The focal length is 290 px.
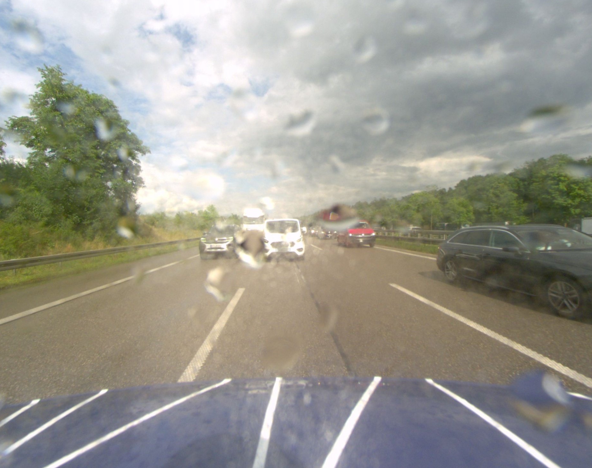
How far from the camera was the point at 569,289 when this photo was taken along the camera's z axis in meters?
4.68

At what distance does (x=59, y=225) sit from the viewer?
1651 cm

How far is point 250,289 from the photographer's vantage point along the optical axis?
309 inches

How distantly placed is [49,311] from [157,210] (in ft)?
135

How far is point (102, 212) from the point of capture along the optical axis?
18738 mm

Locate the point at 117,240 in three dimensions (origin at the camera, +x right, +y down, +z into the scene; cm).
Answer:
(-1315, 44, 2060)

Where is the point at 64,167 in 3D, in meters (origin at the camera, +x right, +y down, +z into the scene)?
(-14.23, -4.06, 17.02)

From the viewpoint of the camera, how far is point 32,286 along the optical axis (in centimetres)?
885

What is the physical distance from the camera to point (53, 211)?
1623cm

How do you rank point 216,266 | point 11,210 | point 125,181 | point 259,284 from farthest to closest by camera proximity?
point 125,181 > point 11,210 > point 216,266 > point 259,284

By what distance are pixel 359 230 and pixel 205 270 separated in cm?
1224

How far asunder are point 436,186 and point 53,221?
80449 mm

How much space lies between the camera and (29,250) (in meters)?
12.6

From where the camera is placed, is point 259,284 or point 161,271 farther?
point 161,271

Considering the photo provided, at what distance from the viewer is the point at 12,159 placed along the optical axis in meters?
18.4

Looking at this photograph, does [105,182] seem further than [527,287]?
Yes

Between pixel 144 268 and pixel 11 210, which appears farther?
pixel 11 210

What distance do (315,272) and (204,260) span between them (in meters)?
6.75

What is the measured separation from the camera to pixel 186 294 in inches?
291

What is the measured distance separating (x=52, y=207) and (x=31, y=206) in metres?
0.96

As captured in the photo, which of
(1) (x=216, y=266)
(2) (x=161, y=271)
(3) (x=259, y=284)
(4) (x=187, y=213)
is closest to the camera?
(3) (x=259, y=284)

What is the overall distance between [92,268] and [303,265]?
359 inches

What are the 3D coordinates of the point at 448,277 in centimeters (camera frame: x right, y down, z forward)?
(381, 109, 757)
